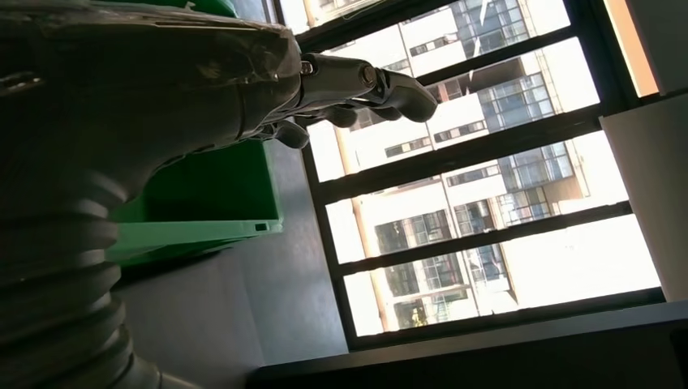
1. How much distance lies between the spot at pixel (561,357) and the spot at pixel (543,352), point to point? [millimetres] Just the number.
15
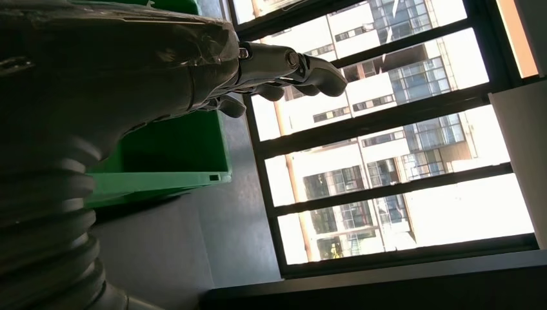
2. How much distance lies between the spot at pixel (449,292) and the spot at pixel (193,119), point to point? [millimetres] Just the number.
410
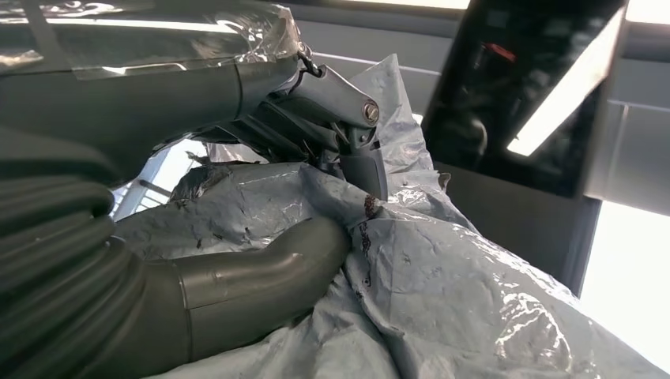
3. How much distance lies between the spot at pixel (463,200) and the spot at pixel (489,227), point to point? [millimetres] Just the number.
36
